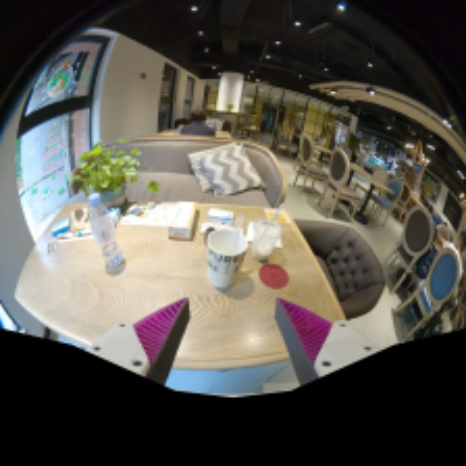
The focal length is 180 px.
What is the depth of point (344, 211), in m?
2.701
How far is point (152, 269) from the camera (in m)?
0.461
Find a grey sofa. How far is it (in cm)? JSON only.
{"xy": [167, 169], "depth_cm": 149.2}
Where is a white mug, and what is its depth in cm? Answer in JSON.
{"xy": [225, 256], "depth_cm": 37.2}
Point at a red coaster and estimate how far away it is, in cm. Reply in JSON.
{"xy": [273, 273], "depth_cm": 51.6}
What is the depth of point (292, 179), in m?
3.447
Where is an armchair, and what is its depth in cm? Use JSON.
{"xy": [350, 261], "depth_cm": 81.7}
